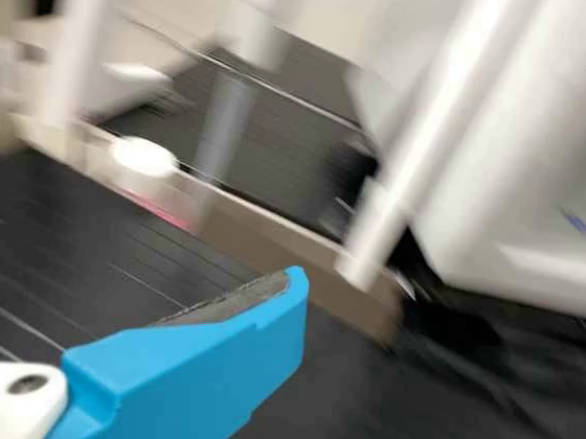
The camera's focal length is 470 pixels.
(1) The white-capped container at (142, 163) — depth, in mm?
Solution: 360 mm
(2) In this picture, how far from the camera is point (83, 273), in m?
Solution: 0.305 m
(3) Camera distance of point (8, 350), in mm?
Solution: 253 mm
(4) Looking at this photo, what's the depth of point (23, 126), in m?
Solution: 0.386 m
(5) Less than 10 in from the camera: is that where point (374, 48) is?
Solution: No
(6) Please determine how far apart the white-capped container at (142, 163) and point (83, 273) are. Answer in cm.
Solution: 9.7 cm
